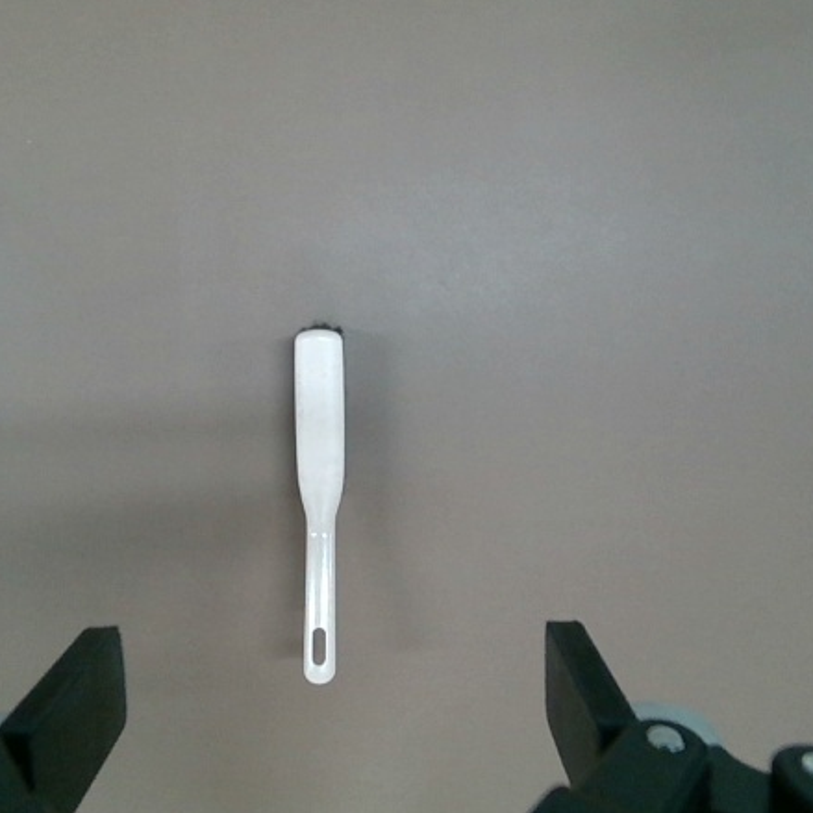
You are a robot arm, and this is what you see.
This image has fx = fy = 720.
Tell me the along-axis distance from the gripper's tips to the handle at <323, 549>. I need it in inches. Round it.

16 inches

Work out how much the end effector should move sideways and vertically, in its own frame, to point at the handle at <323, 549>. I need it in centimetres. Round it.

3 centimetres left / 13 centimetres down

